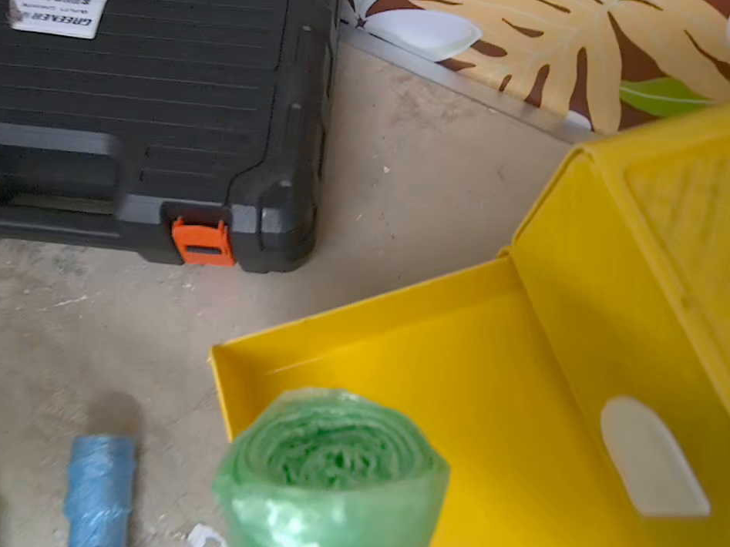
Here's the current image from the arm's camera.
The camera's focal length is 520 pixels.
The distance between the lens and the spot at pixel column 317, row 74 is 37.8 centimeters.
Along the camera's viewing axis, the spot at pixel column 721, row 535 is 15.9 centimeters out.
The distance between the lens and the spot at pixel column 333, row 317 is 25.5 centimeters.
The z-distance from the camera to the open yellow drawer at column 517, row 478 is 27.9 centimeters.
Relative to the camera, the spot at pixel column 538, row 455 sits at a depth of 28.3 centimeters.
When the spot at pixel column 351, row 250 and the spot at pixel column 193, row 397 are compared by camera distance, the farther is the spot at pixel column 351, row 250.
